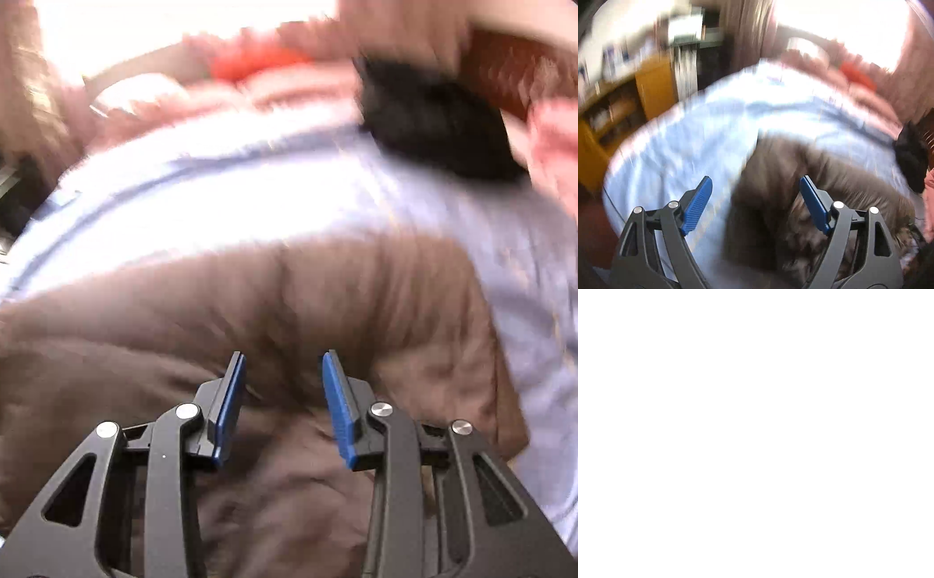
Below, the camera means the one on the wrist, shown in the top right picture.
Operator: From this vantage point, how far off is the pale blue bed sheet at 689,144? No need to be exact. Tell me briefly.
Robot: I'd estimate 34cm.
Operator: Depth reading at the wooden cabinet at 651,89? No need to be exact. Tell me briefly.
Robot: About 77cm from the camera.
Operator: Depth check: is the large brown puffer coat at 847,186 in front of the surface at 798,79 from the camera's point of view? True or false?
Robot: True
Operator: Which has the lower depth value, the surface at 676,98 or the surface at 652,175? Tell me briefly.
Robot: The surface at 652,175 sits closer.
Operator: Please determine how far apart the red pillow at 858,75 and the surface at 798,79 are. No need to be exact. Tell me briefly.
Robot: Straight line: 77cm.
